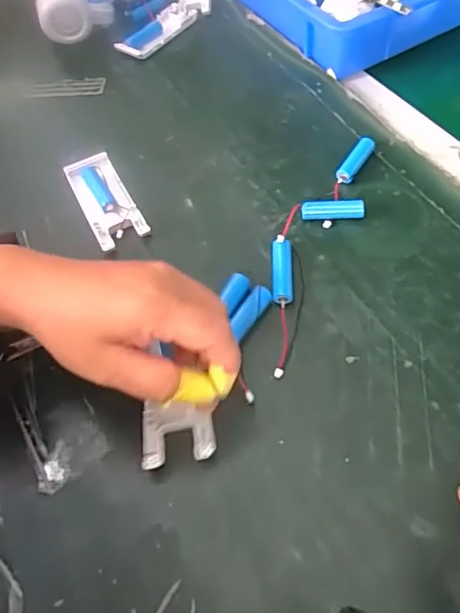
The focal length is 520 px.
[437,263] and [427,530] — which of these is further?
[437,263]

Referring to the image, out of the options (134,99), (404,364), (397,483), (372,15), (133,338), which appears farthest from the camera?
(134,99)

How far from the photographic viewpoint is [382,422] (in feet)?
1.127

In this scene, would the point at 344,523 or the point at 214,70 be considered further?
the point at 214,70

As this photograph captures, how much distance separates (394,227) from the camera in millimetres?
410

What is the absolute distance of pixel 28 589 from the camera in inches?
12.51

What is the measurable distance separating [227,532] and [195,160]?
0.290 metres

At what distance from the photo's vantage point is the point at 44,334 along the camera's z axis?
0.986 feet

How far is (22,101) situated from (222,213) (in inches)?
10.18

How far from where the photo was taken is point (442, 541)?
310mm

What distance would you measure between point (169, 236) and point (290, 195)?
0.107 meters

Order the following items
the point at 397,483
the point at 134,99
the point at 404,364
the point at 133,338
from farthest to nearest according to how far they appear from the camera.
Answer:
the point at 134,99 > the point at 404,364 > the point at 397,483 > the point at 133,338

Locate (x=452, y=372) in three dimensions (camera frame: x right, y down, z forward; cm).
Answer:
(14.6, 4.0, 35.2)

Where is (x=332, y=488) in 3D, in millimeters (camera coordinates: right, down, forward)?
(59, 99, 328)

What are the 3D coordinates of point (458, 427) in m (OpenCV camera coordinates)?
(0.140, 0.070, 0.336)

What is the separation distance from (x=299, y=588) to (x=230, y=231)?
0.767 ft

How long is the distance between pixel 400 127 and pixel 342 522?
324 mm

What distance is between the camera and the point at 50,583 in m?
0.319

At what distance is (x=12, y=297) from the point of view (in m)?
0.300

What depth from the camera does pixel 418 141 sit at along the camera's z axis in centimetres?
44.4

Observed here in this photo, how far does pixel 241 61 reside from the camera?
0.525 metres

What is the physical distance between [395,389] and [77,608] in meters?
0.211

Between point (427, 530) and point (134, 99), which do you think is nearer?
point (427, 530)
